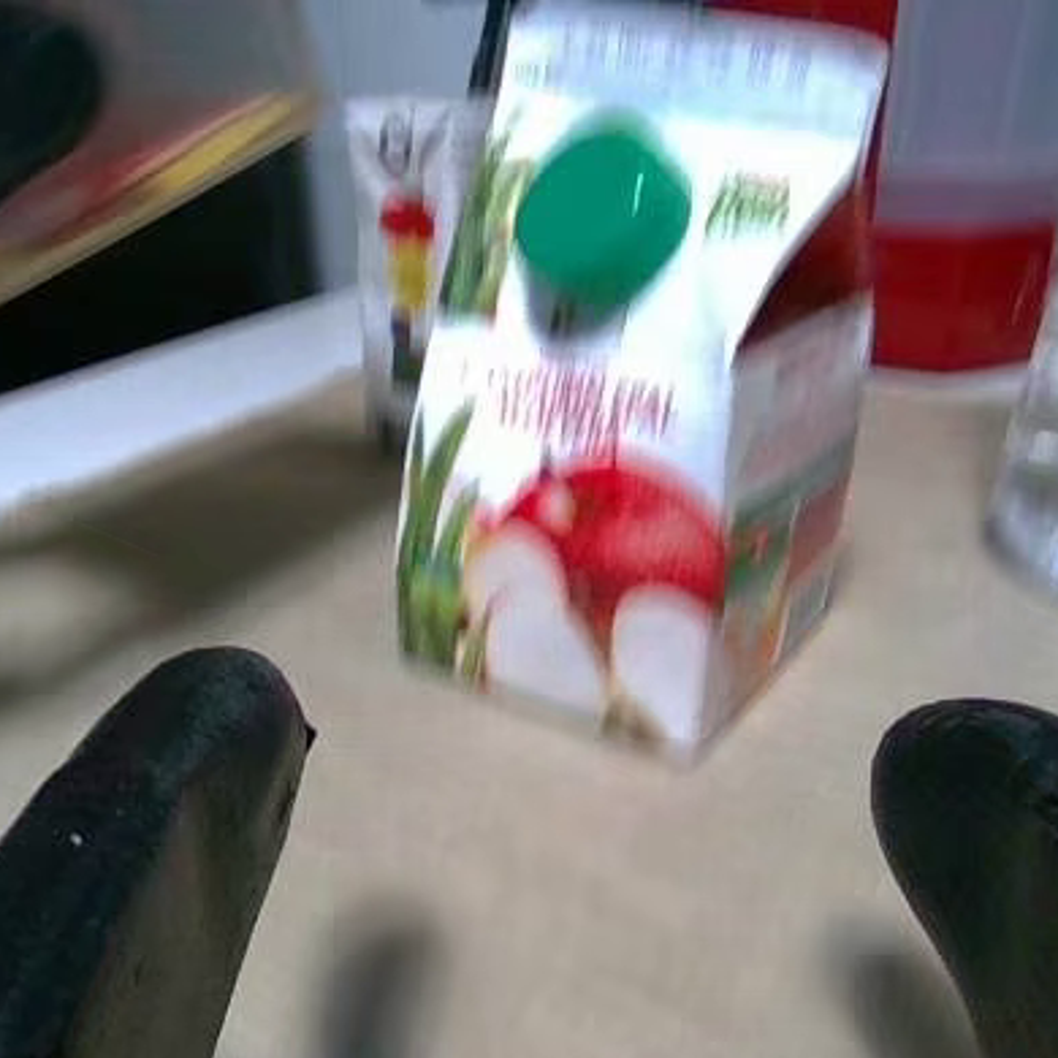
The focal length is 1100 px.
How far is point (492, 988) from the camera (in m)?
0.149
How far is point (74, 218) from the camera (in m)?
0.168
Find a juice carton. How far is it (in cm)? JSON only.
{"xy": [628, 381], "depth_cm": 17.5}
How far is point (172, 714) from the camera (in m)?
0.083
